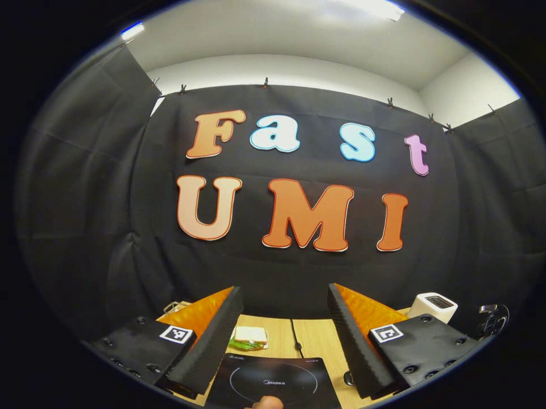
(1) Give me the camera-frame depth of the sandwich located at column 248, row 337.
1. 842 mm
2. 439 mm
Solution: 2
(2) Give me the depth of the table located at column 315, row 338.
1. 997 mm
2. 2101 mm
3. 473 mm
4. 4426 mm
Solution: 3
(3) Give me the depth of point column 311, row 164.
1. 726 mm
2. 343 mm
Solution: 1
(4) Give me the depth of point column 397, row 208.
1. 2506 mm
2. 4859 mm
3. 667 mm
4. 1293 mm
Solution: 3
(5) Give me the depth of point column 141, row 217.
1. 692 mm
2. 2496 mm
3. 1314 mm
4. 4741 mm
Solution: 1
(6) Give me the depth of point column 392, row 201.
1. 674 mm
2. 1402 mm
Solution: 1
